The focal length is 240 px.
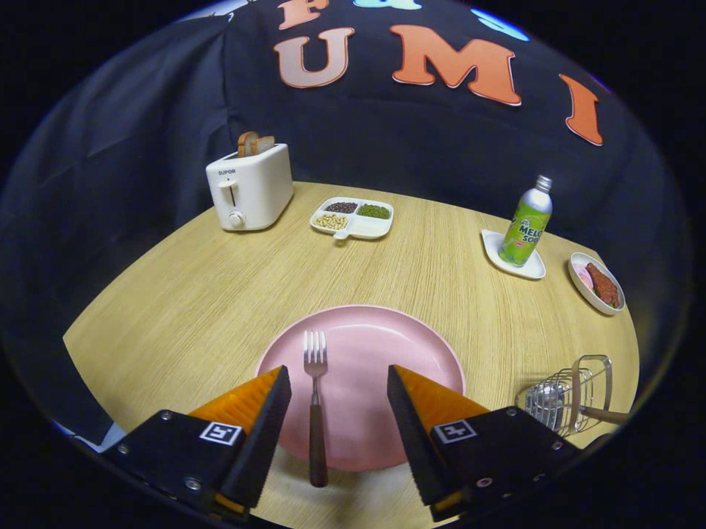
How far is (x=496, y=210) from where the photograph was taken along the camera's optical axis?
593 millimetres

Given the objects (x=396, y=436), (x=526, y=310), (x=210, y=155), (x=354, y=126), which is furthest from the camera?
(x=210, y=155)

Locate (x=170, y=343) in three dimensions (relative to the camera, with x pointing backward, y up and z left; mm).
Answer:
(-224, -113, 229)

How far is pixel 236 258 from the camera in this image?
0.366 metres

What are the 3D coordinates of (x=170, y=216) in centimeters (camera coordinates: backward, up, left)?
(-70.7, 22.2, 68.5)

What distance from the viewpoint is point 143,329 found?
0.761 ft

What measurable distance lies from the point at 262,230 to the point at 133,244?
0.606 meters

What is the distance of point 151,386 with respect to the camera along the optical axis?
168mm

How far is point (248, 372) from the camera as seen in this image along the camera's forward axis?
0.212m

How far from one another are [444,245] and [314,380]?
0.340 meters

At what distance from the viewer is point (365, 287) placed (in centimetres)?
32.4

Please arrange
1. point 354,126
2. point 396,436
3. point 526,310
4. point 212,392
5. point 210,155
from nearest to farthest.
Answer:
1. point 396,436
2. point 212,392
3. point 526,310
4. point 354,126
5. point 210,155

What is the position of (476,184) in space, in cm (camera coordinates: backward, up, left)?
(-57.5, 25.7, -34.4)

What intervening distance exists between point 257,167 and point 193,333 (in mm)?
309

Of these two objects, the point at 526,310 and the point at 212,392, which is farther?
the point at 526,310

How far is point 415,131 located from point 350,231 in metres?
0.412

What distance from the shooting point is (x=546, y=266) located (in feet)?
1.249

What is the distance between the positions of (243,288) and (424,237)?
12.98 inches

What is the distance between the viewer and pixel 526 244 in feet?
1.098

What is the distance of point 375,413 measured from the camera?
0.182 m

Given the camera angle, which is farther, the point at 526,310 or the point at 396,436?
the point at 526,310

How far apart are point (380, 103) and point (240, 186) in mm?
469

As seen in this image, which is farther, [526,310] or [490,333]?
[526,310]
